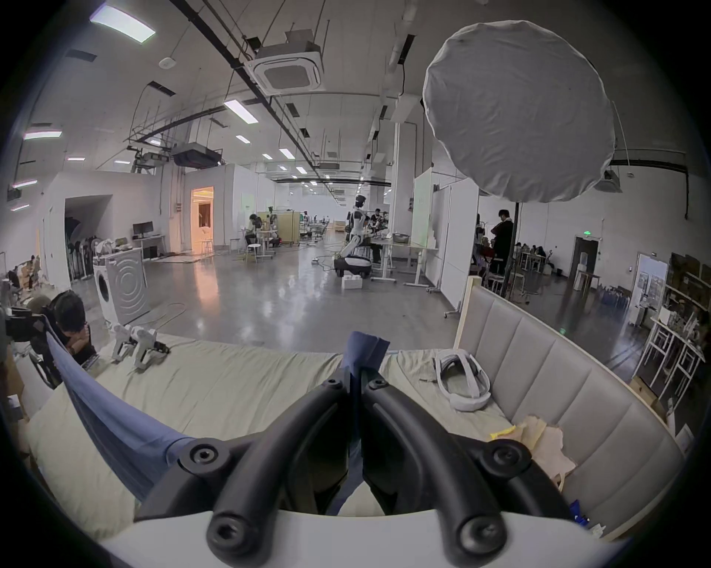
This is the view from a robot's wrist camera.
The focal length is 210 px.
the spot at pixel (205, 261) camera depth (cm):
477
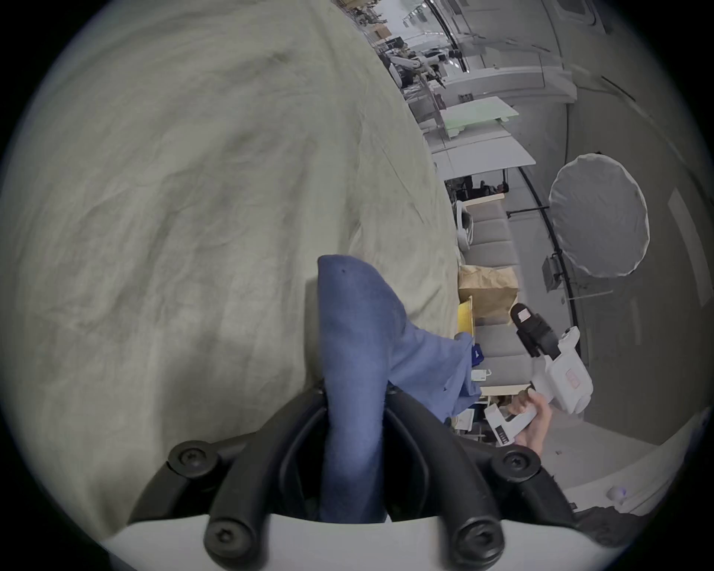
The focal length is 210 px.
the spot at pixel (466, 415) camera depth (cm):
174
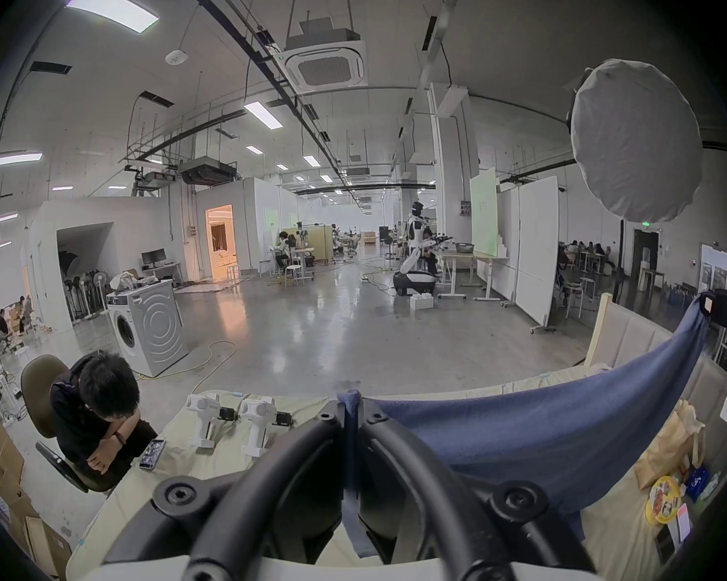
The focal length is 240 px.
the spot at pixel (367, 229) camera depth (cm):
672
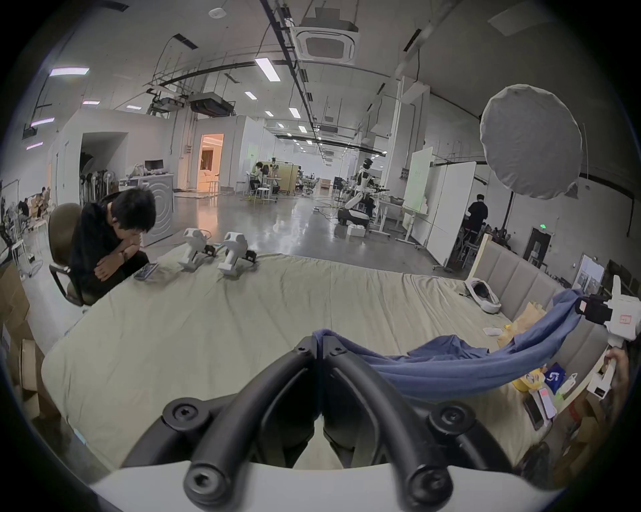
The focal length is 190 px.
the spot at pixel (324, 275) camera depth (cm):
91
